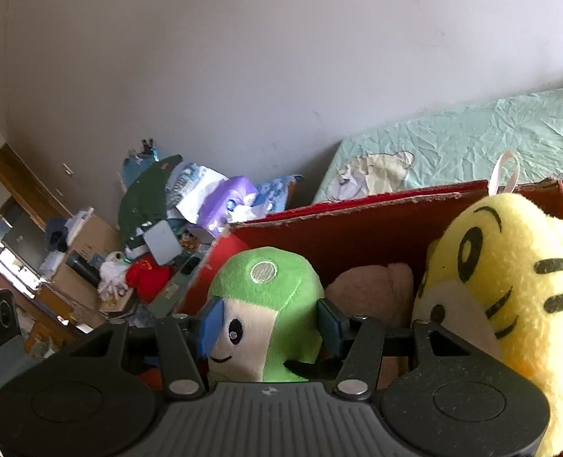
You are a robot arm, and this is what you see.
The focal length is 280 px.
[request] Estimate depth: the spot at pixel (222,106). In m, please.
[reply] 0.649 m.
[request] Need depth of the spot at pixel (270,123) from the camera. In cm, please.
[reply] 64.2 cm.
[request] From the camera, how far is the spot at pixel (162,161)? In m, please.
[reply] 0.698 m.
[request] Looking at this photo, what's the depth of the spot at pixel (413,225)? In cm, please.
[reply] 18.1 cm.
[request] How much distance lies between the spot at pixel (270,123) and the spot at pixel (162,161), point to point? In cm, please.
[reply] 30.1 cm.
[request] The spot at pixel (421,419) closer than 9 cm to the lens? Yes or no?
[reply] Yes.
